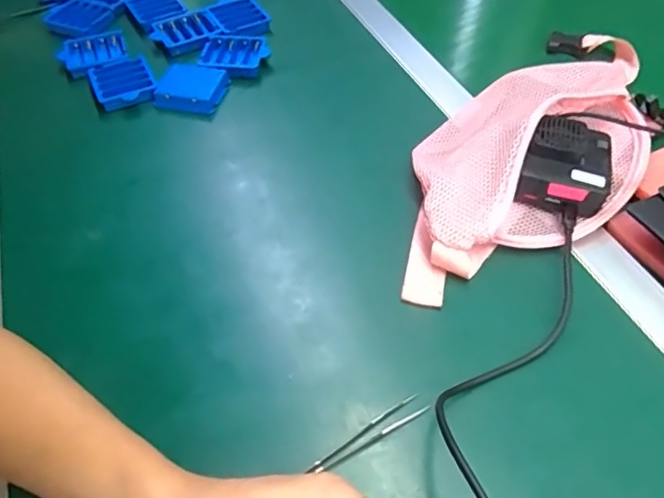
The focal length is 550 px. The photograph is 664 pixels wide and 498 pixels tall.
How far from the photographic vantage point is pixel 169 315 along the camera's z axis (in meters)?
0.410

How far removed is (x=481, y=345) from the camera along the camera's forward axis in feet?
1.306

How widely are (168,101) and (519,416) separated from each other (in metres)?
0.437

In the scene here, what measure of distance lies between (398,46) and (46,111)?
1.586 feet

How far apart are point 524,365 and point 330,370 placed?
0.134 m

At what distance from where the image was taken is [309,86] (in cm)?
58.7

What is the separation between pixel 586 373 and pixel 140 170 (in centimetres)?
40.0

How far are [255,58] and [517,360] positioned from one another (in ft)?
1.376

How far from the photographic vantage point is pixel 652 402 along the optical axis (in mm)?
367

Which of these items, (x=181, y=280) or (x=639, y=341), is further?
(x=181, y=280)

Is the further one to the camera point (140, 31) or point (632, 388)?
point (140, 31)

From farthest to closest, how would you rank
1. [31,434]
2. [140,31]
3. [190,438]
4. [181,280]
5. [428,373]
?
[140,31], [181,280], [428,373], [190,438], [31,434]

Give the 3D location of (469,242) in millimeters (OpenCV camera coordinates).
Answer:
(106, -5, 431)

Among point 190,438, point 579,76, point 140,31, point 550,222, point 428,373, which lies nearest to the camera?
point 190,438

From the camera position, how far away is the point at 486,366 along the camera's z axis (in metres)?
0.388

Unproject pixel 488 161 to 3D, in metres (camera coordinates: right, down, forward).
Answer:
(0.129, -0.073, 0.464)

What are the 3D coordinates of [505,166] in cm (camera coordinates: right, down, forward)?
(14.0, -6.7, 45.2)

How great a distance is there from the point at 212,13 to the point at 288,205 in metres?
0.323

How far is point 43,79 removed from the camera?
59.4 centimetres

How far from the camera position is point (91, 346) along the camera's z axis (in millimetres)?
386

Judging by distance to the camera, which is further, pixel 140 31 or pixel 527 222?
pixel 140 31

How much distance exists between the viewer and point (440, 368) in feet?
1.272

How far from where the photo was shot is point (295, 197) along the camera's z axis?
49.1 centimetres
